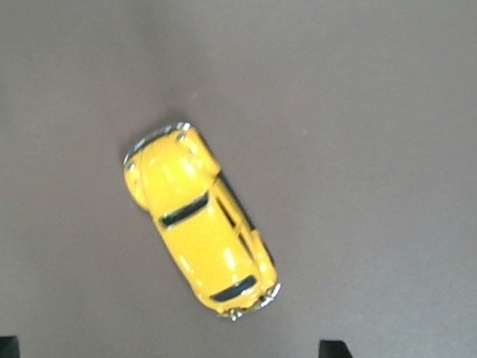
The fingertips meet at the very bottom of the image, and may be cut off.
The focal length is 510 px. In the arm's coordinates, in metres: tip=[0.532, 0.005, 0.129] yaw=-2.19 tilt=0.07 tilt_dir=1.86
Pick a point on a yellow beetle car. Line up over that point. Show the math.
Yellow beetle car: at (203, 221)
Spot straight below the gripper: (192, 255)
Gap right in the picture ≈ 0.006 m
Gap up in the picture ≈ 0.018 m
Picture right, in the arm's axes = (cos(yaw), sin(yaw)) = (cos(-2.19), sin(-2.19)) = (-0.580, -0.814)
Picture up, in the arm's axes = (-sin(yaw), cos(yaw)) = (0.814, -0.580)
Move = gap right × picture right + gap up × picture up = 0.006 × (-0.580, -0.814) + 0.018 × (0.814, -0.580) = (0.011, -0.015) m
New position = tip + move = (0.532, 0.005) + (0.011, -0.015) = (0.543, -0.010) m
Distance to move = √(0.011² + (-0.015)²) = 0.019 m
Already lined up (within 0.02 m)? 0.019 < 0.02, so yes
